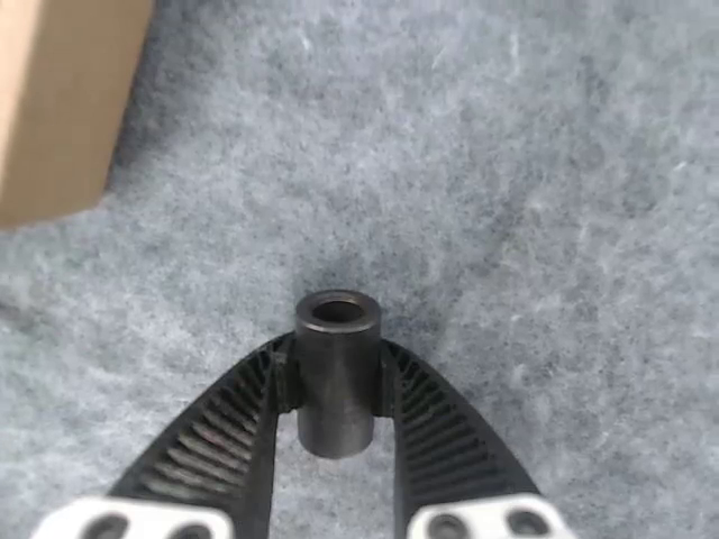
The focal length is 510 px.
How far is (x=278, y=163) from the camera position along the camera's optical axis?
121 millimetres

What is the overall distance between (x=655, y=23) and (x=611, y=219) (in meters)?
0.046

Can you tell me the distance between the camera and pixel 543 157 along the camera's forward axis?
12.1 centimetres

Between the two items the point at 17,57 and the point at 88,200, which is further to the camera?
the point at 88,200

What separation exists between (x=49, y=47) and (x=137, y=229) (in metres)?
0.047

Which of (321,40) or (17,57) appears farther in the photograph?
(321,40)

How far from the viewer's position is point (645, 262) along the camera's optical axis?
0.125 m

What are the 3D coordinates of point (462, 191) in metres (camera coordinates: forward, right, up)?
(0.122, 0.022, 0.019)

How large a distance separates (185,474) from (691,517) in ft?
0.439

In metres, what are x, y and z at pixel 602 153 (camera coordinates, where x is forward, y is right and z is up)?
(0.121, 0.055, 0.028)

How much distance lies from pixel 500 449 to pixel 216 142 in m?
0.091

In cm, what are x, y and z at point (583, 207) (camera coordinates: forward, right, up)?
(12.3, 5.2, 1.5)

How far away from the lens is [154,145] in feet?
0.391

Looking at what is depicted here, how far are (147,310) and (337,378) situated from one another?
0.173 feet

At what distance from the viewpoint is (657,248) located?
12.5 cm

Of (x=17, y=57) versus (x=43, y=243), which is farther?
(x=43, y=243)

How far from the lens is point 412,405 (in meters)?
0.101

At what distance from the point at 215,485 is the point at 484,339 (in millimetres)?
73

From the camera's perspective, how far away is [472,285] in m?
0.125

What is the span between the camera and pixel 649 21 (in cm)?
11.6

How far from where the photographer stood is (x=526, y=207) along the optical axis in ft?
0.402
